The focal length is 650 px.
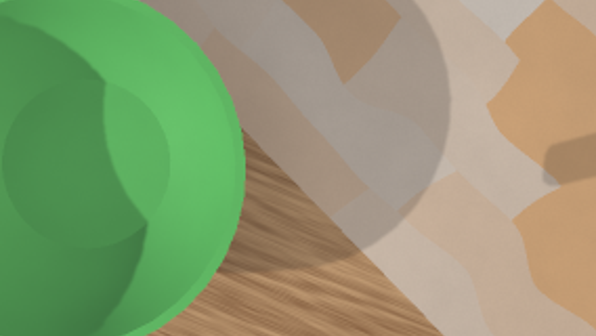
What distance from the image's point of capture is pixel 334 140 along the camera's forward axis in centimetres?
22.9

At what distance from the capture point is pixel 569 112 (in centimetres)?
23.4

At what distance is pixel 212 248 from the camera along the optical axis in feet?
0.644

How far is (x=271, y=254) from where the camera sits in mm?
231

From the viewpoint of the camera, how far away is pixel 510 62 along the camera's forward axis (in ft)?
0.759

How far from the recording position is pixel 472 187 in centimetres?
23.3
